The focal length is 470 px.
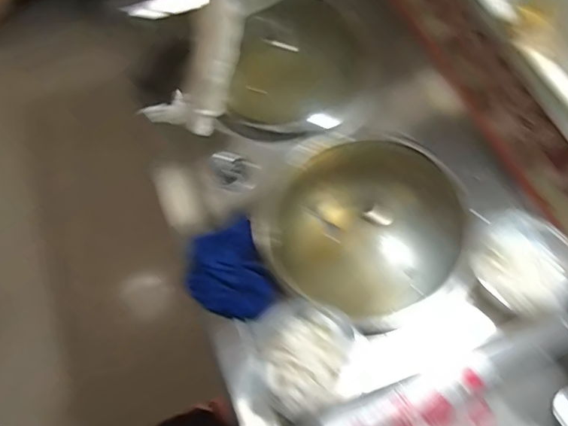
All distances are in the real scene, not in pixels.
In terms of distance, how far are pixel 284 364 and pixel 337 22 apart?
0.58 m

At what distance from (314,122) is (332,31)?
171 millimetres

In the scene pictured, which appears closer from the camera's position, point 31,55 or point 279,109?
point 279,109

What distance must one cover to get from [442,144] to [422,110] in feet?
0.33

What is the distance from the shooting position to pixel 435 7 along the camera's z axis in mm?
789

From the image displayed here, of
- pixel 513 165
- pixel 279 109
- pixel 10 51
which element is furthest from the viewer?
pixel 10 51

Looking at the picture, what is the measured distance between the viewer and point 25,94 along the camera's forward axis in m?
1.74

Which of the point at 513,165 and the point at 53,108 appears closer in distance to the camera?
the point at 513,165

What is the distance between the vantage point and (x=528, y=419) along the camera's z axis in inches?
25.56

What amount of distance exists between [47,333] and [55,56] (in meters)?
0.96

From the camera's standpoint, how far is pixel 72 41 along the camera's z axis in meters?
1.68

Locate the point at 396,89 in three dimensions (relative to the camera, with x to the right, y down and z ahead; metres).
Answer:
(0.220, -0.238, 0.903)

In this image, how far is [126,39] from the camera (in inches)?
66.82

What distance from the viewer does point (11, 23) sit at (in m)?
1.58

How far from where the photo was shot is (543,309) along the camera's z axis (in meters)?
0.61

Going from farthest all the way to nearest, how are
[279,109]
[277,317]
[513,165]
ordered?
[279,109] → [513,165] → [277,317]

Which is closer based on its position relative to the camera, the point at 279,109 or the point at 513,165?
the point at 513,165

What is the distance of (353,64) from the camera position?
862 mm

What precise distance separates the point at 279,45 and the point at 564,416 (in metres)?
0.72

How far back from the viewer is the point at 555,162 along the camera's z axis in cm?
62.7

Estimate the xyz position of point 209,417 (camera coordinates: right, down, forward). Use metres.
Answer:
(-0.188, 0.518, 1.172)

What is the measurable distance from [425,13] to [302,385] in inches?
25.48

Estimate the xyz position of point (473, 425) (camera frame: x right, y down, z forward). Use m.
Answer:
(0.257, 0.288, 0.605)
